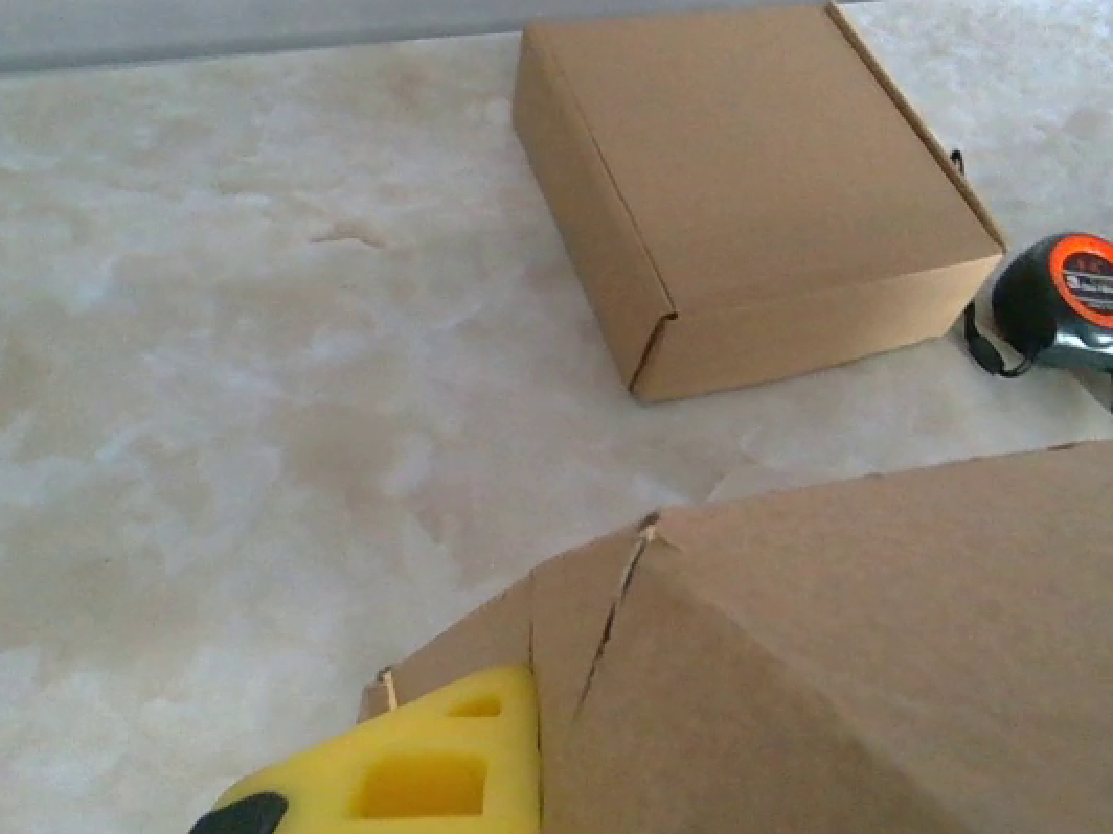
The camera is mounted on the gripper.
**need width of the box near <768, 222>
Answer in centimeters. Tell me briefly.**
The real width of the box near <768, 222> is roughly 15.9 cm.

